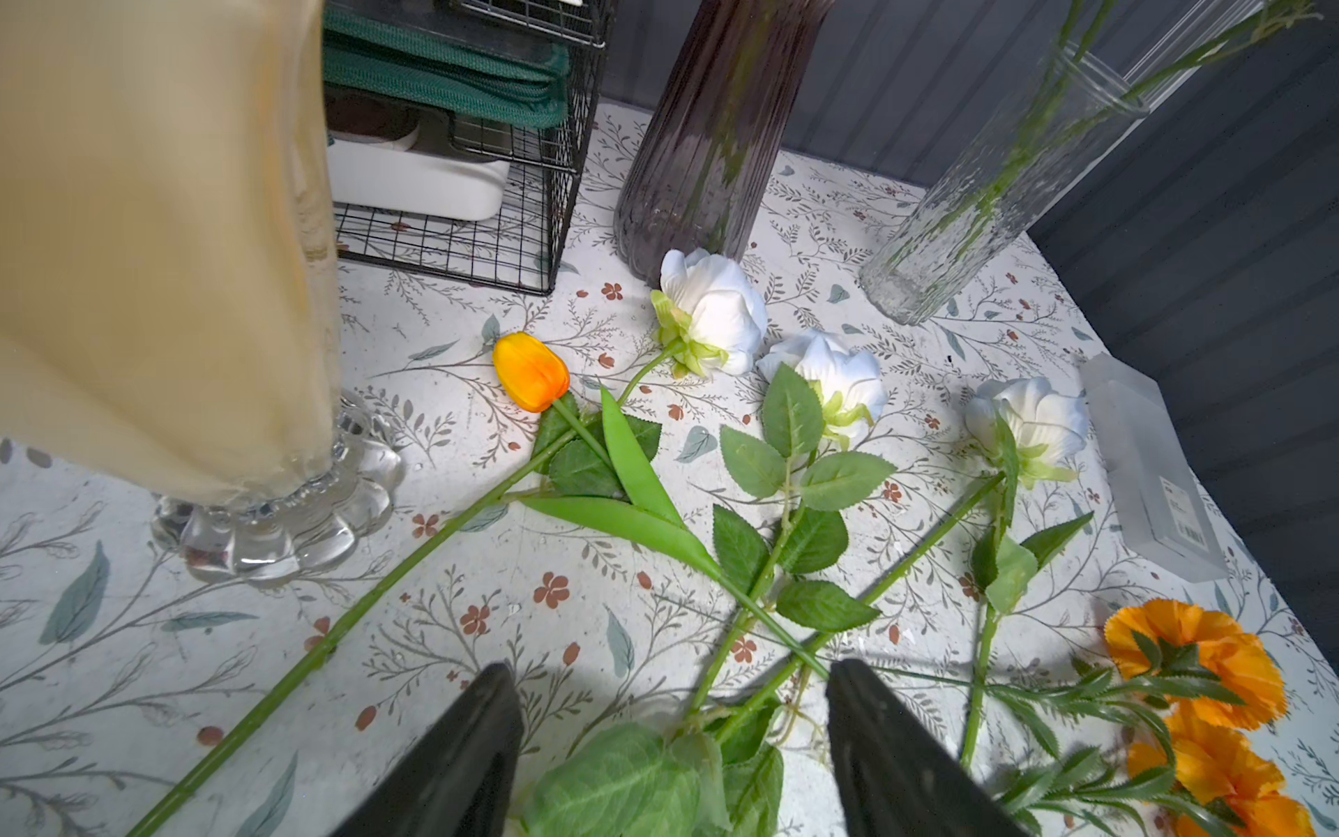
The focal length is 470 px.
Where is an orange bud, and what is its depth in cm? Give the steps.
Position in the image: (532, 370)
Edges: (498, 341), (556, 399)
Apparent size = sqrt((556 - 498)^2 + (399 - 341)^2) = 82 px
True size: about 4.3 cm
Depth = focal length * true size / apparent size = 470 * 4.3 / 82 = 24.6 cm
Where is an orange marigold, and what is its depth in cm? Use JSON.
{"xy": [1169, 620], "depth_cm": 30.8}
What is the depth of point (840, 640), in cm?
27.0
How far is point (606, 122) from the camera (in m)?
0.446
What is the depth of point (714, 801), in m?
0.175
